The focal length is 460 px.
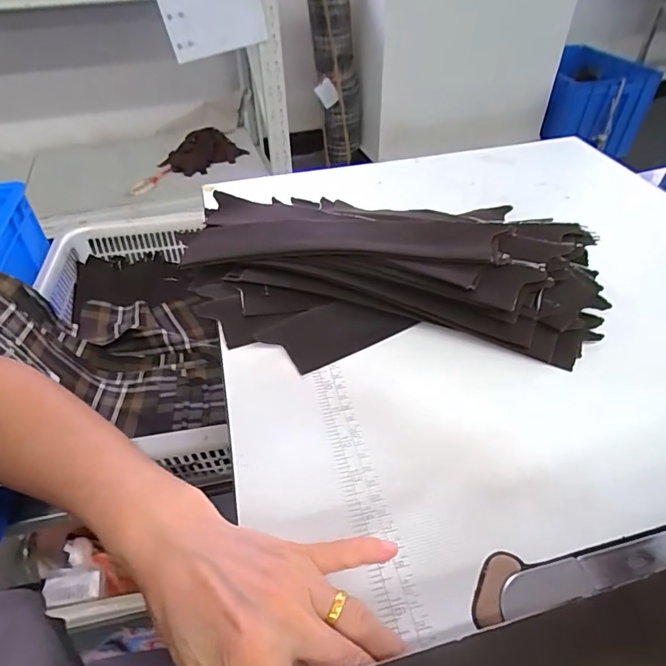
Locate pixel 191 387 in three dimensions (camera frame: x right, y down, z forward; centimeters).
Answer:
(-18.7, 7.2, 60.8)

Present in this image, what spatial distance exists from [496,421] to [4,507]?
443 millimetres

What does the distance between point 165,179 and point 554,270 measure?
1.722 m

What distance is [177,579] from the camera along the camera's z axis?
212 millimetres

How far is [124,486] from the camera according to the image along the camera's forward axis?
24.9 centimetres

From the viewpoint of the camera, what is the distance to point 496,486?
11.19 inches

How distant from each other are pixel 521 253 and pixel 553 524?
0.214 m

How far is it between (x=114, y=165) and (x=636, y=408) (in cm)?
193.0

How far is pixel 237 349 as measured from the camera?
14.55 inches

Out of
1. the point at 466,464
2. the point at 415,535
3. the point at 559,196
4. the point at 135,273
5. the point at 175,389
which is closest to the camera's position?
the point at 415,535

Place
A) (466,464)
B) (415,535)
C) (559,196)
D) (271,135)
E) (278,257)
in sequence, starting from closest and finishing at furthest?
(415,535) → (466,464) → (278,257) → (559,196) → (271,135)

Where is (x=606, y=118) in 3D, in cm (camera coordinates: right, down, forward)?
(137.5, -107.8, 230.2)

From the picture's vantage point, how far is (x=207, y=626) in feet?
0.654

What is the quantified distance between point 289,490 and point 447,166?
494mm

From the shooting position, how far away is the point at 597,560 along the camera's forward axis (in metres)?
0.251

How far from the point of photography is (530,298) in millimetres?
368

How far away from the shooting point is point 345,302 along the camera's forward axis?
38.4cm

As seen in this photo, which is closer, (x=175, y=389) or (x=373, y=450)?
(x=373, y=450)

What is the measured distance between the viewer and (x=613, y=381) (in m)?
0.345

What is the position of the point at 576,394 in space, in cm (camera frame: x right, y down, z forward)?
(17.7, 4.5, 33.4)

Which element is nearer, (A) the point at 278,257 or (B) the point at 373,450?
(B) the point at 373,450

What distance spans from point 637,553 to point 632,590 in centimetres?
2.8
